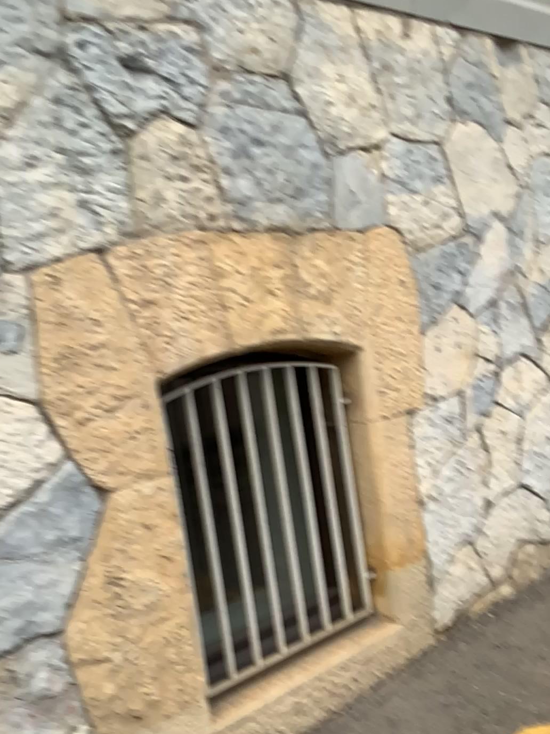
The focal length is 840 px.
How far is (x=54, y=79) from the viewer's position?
7.10ft

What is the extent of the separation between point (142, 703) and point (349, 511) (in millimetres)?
1067

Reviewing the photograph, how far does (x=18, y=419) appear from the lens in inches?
79.8

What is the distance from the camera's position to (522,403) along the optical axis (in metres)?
3.60

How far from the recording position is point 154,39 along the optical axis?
94.1 inches

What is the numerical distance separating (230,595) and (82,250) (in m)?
1.12

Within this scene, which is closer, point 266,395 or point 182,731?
point 182,731

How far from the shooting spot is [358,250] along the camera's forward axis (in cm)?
292

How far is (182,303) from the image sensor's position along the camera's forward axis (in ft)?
7.90

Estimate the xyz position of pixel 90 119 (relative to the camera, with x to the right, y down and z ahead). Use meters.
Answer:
(-0.48, -0.65, 2.23)

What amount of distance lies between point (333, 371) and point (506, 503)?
1093 mm

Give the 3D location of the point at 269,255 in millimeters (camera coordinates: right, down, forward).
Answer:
(-15, -350, 2660)

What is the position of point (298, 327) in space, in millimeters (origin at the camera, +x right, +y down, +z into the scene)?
(75, -128, 2720)

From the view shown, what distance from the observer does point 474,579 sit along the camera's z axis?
3.30 metres

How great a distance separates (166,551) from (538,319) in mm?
2159

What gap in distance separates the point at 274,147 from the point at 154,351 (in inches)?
31.9

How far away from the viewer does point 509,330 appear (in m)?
3.57

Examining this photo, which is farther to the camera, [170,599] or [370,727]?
[370,727]

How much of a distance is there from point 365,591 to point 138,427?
1.22 metres

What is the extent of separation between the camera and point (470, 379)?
335cm

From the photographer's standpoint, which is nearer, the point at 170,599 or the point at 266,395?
the point at 170,599
